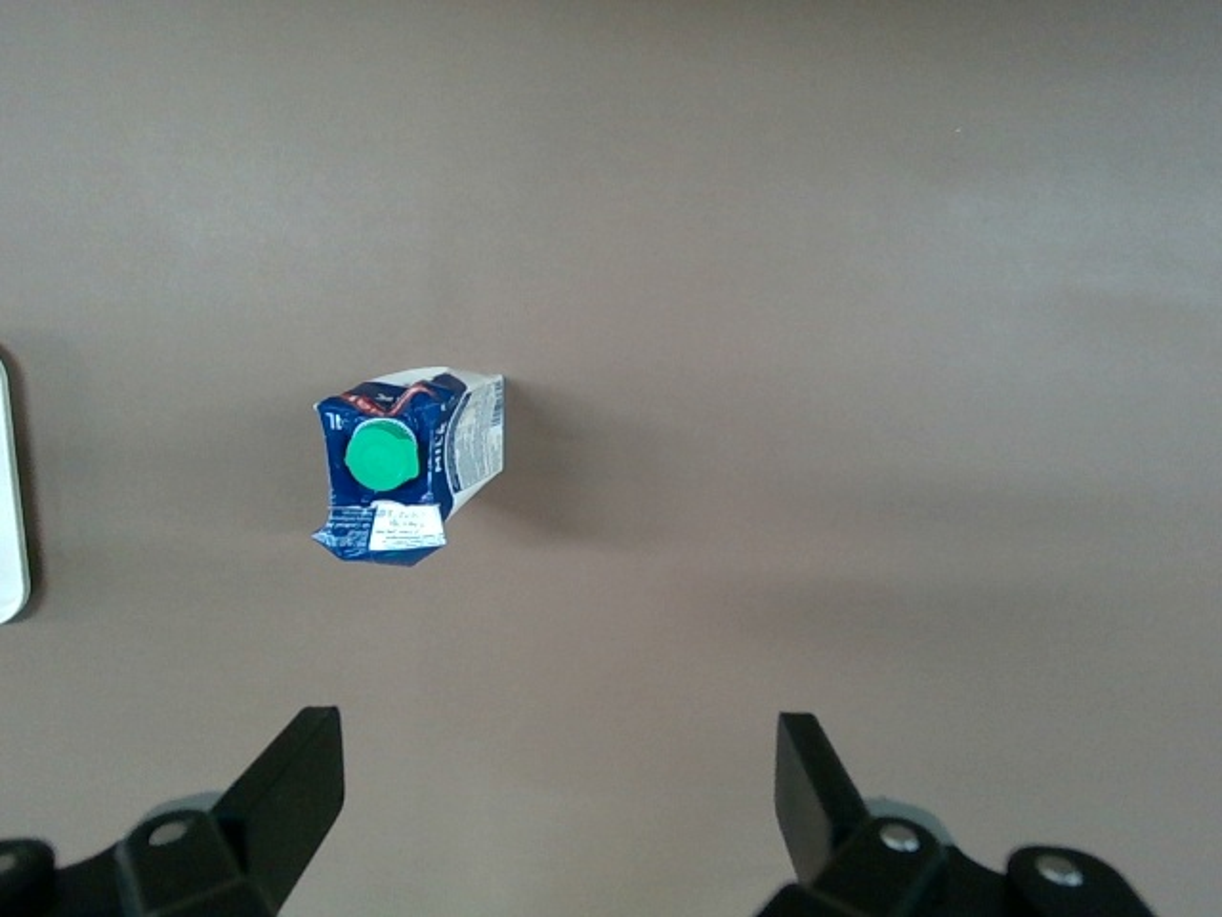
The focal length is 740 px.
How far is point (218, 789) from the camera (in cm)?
59.2
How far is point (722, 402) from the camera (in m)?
0.53
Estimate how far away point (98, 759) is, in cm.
58.6
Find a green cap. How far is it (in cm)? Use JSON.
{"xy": [384, 459], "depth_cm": 33.3}
